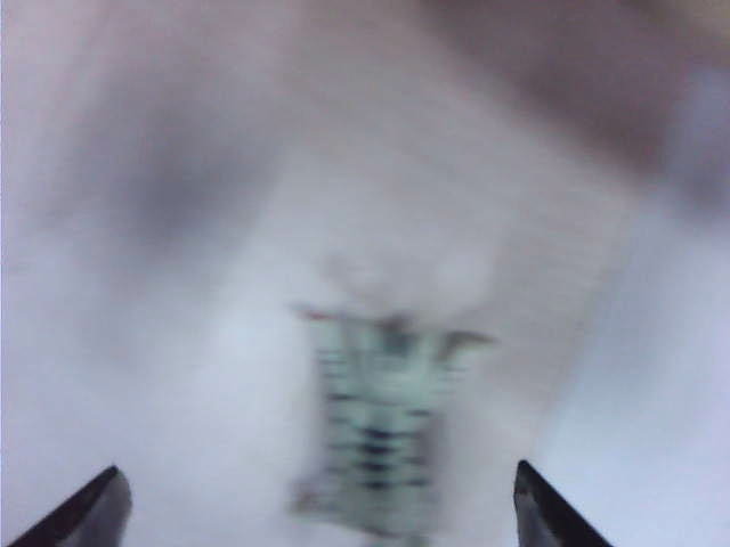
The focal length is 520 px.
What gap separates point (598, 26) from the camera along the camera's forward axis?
0.117 meters

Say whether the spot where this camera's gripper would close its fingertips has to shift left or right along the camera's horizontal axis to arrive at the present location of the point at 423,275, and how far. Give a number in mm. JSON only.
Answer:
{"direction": "right", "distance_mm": 22}

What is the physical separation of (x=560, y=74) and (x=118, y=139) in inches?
4.27

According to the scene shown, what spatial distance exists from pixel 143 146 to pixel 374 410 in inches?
3.48

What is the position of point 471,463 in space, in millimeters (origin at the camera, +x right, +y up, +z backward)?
(25, -47, -127)

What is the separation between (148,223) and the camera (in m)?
0.133

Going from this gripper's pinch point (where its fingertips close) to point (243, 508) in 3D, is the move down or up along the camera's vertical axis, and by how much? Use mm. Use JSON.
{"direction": "down", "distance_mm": 24}

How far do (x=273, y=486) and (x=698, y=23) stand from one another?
5.82 inches

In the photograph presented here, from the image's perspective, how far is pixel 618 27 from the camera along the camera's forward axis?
0.116m

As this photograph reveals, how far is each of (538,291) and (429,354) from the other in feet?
0.099

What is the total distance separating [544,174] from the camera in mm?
120

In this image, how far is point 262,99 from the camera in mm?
127

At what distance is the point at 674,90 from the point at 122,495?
5.42 inches

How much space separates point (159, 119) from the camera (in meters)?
0.130

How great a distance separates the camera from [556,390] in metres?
0.124

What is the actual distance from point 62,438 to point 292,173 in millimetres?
94

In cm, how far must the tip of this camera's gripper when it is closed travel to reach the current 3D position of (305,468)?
4.0

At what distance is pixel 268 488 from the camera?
13.4 centimetres

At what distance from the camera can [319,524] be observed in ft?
0.436

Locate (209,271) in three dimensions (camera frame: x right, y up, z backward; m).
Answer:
(-0.041, 0.000, -0.132)

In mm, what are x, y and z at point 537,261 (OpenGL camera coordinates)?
(39, 2, -122)

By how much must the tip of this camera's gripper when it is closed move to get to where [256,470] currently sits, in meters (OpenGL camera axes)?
(-0.021, -0.014, -0.038)
